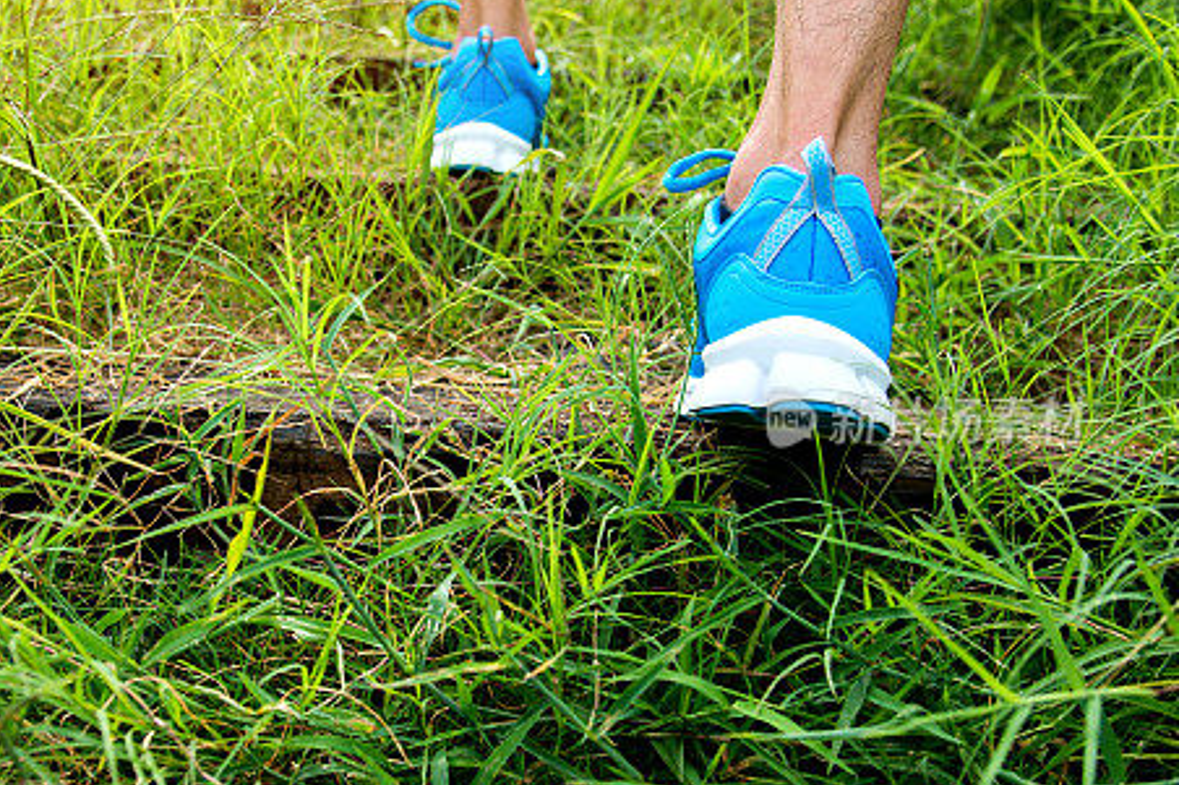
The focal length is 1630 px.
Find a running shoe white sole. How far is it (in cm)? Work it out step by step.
Position in the image: (794, 382)
Opposite edges: (689, 376), (888, 392)
Size in pixels = √((888 − 689)² + (392 − 376)²) = 200 px
True size ≈ 8.1 cm
Distance = focal length × true size / size in pixels = 1630 × 8.1 / 200 = 66.0 cm
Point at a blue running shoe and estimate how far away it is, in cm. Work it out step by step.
Position in the image: (791, 303)
Opposite edges: (768, 168), (817, 434)
Size in pixels = √((817 − 768)² + (434 − 168)²) = 270 px
True size ≈ 11.5 cm
Distance = focal length × true size / size in pixels = 1630 × 11.5 / 270 = 69.4 cm
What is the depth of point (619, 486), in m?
0.718
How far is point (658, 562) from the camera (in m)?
0.695
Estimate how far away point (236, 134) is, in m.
0.902
